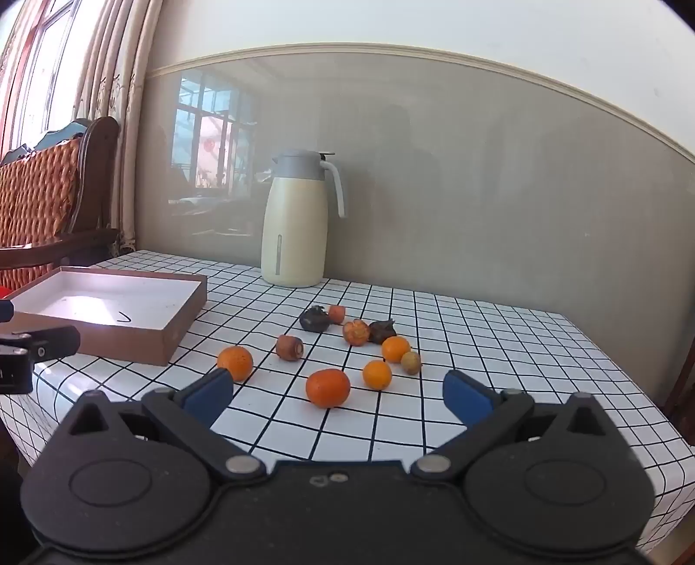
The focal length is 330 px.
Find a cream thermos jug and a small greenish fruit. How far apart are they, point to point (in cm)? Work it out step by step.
Cream thermos jug: at (295, 222), depth ~ 60.7 cm
Small greenish fruit: at (411, 362), depth ~ 37.6 cm
Difference in the image plane ~ 27.9 cm
Depth difference = 60.7 - 37.6 = 23.1 cm
Total distance = sqrt(difference in the image plane**2 + depth difference**2) = sqrt(27.9**2 + 23.1**2) = 36.2 cm
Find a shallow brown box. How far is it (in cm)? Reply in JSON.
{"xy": [164, 343], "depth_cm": 32.7}
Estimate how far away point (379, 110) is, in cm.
63.8
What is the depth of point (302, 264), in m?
0.635
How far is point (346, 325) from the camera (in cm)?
44.5
